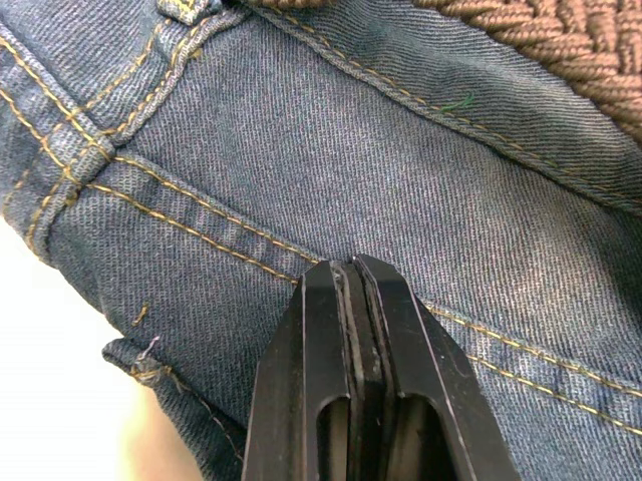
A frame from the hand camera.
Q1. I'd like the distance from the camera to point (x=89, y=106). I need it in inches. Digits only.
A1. 3.7

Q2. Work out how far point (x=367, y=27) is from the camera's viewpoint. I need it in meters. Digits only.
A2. 0.108

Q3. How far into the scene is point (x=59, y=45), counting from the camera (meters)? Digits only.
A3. 0.094

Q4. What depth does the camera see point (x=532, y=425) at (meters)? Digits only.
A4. 0.088

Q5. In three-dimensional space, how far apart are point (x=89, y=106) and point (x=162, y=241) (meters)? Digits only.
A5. 0.038

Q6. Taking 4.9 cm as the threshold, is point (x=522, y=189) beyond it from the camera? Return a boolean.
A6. true

